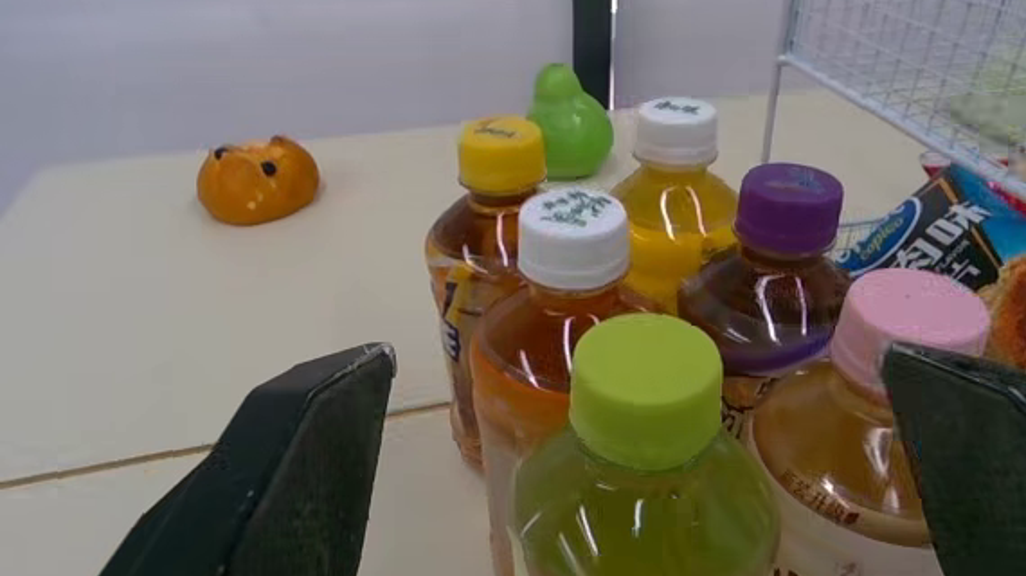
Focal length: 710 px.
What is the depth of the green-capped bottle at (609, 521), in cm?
15.2
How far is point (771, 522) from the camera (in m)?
0.152
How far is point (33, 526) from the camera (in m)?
0.290
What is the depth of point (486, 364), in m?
0.201
